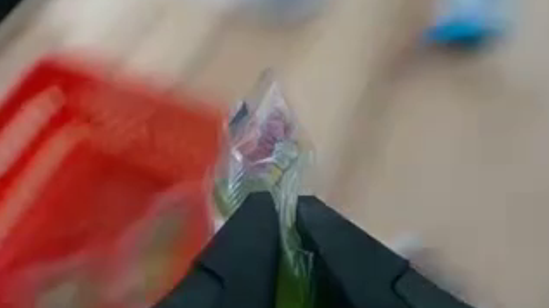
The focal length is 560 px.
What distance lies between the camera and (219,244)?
0.08 metres

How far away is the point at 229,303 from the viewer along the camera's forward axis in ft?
0.21

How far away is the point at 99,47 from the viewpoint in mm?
323

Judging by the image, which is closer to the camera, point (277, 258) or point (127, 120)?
point (277, 258)

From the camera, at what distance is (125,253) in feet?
0.83

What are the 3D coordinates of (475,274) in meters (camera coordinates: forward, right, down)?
(0.252, 0.086, 0.051)

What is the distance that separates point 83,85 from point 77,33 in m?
0.09

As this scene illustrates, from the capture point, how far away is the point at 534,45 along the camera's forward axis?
31.5 centimetres

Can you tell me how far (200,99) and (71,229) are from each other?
0.313ft

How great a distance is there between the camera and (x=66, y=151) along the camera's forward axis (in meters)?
0.27

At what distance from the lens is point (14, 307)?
24.1 cm

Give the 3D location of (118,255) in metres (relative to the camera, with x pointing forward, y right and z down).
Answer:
(0.253, -0.071, 0.046)

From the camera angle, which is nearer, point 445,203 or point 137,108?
point 137,108

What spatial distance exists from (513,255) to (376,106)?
0.313 ft

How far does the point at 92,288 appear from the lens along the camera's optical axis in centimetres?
24.5

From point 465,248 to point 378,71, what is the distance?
104 mm

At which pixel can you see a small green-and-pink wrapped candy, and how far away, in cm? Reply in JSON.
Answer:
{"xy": [264, 153], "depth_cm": 12.3}

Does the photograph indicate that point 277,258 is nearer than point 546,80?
Yes
